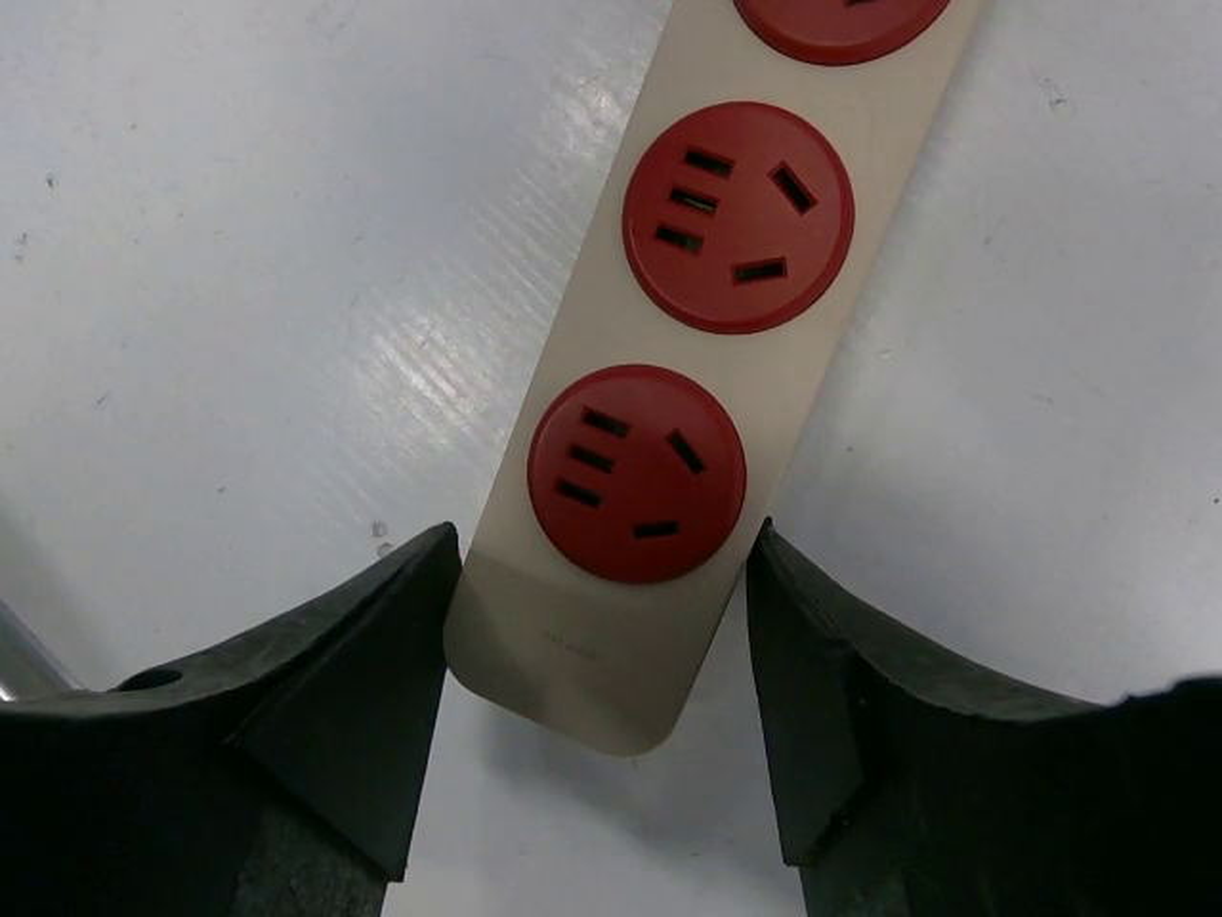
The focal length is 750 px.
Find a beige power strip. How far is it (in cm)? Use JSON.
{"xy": [596, 658], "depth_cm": 13.1}
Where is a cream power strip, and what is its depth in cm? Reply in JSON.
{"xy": [778, 125], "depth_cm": 11.5}
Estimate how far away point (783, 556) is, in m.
0.124
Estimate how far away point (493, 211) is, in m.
0.156
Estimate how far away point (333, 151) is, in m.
0.162
